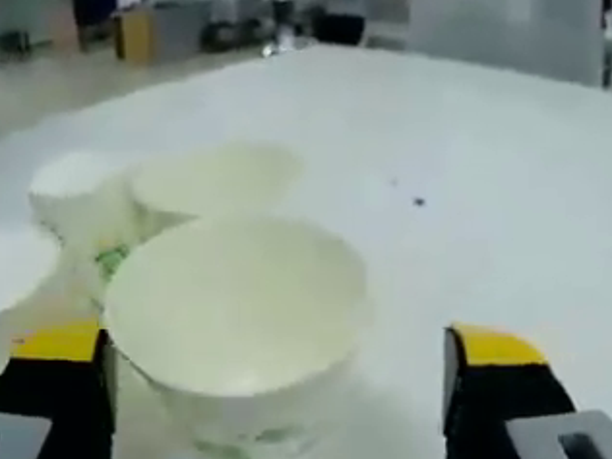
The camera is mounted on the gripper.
Query: Find the distance between point (423, 171) and the camera.
[a] 34.8cm [b] 4.7cm [c] 9.1cm [d] 17.8cm
Result: [a]
Query: Camera distance of point (572, 206)?
[a] 61.5cm [b] 13.5cm [c] 6.3cm [d] 28.8cm
Result: [d]
Query: At what distance from the camera does point (566, 101) appear?
[a] 54.4cm [b] 85.0cm
Result: [a]
